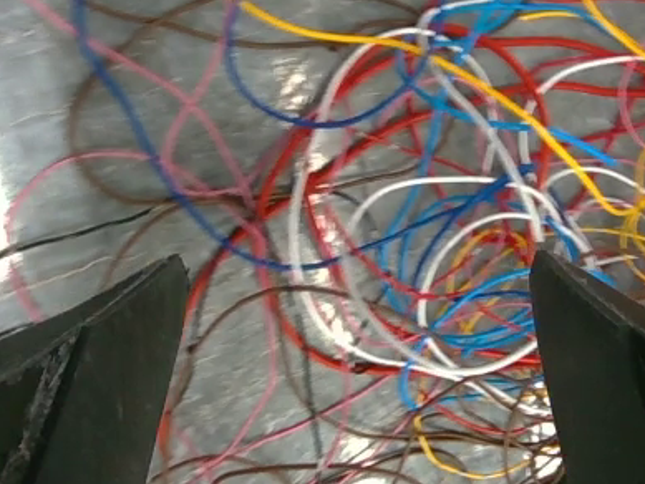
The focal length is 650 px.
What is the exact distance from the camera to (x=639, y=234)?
28.3 centimetres

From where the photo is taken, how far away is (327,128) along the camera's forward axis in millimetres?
228

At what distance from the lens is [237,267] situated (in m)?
0.24

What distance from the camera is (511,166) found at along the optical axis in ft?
0.80

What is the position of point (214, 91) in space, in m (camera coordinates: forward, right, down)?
(0.215, -0.036, -0.050)

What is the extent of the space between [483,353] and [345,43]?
0.14 meters

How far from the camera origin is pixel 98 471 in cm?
10.6

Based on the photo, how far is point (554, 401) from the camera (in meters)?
0.13

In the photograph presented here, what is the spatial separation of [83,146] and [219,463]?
129 mm

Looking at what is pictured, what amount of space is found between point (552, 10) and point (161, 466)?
0.23m

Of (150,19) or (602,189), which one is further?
(602,189)

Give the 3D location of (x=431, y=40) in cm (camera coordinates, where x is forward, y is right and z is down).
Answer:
(23.0, 4.0, -7.3)

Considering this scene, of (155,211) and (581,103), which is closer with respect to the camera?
(155,211)

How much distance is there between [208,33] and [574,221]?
16.8 cm

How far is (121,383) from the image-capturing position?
11.4cm

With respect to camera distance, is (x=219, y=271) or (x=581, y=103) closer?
(x=219, y=271)

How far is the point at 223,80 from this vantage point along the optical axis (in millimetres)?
215
